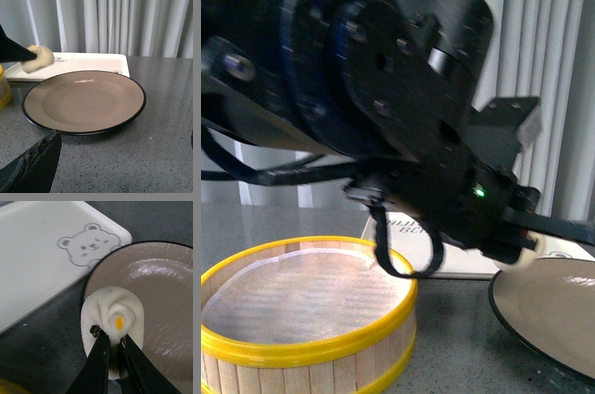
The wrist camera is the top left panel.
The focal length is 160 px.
Is the plate at (86, 101) leftward or rightward of the gripper?
1: left 2: right
1: left
Is the bun at (37, 58) leftward or rightward of the gripper?
1: left 2: right
1: left
How far in front of the tool tip does the plate at (86, 101) sit along the gripper's pointing direction, ignoring sideways offset?
1: 73.4 centimeters 2: 33.3 centimeters 3: 49.4 centimeters 4: 22.5 centimeters
4: 22.5 centimeters
How far away along the pointing direction is the bun at (37, 58) from the gripper fingertips?
1: 12.4 centimeters 2: 20.6 centimeters
2: 20.6 centimeters
